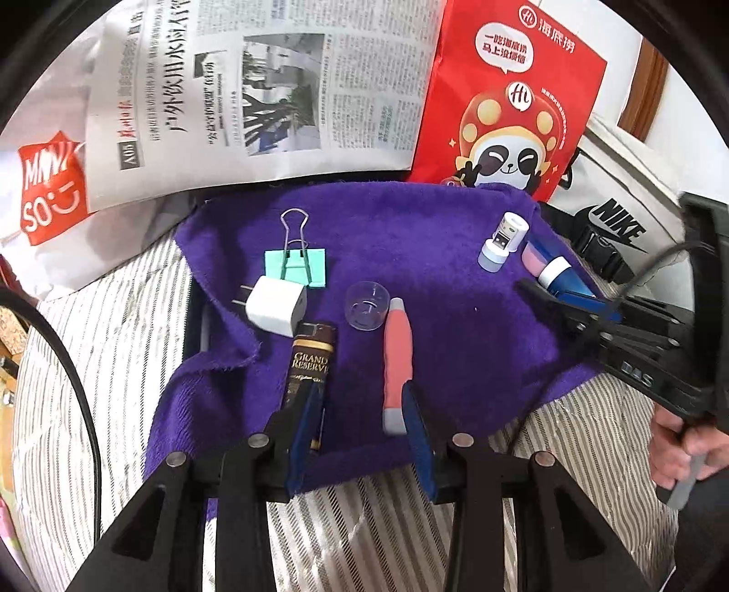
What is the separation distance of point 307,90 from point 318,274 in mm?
147

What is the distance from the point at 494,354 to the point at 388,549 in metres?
0.142

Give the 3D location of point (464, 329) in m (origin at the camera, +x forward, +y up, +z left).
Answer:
(0.189, -0.009, -0.074)

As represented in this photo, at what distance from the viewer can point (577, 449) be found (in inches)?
5.67

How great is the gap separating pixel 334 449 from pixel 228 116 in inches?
8.79

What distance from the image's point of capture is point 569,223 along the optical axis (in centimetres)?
29.7

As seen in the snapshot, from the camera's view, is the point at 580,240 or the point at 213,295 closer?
the point at 213,295

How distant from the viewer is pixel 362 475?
0.348 ft

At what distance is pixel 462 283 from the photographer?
8.45 inches

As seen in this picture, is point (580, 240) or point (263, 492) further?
point (580, 240)

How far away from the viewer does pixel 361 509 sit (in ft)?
0.395

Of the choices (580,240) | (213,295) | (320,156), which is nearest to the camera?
(213,295)

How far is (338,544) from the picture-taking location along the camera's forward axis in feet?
0.352

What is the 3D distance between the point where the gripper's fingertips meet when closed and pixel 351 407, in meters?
0.024

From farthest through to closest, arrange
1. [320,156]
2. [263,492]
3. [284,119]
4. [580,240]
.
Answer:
[580,240]
[320,156]
[284,119]
[263,492]

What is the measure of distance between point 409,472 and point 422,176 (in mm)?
256

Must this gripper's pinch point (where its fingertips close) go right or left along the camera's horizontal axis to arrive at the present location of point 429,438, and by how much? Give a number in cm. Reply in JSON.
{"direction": "right", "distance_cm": 2.1}

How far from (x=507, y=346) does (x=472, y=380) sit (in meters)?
0.044

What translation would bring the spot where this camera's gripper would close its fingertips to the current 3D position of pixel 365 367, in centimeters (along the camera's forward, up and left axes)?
(3.3, 0.4, -0.3)

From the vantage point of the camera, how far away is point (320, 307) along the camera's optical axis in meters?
0.184

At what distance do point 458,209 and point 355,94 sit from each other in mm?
150

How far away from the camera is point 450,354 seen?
6.93 inches

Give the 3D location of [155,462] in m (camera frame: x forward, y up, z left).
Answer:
(0.088, -0.067, 0.093)

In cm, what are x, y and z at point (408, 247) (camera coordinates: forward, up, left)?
(23.1, 5.7, -4.1)

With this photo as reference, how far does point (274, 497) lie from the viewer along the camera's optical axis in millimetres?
63

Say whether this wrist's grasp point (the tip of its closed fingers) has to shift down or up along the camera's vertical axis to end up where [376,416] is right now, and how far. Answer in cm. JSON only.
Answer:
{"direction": "down", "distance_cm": 2.1}
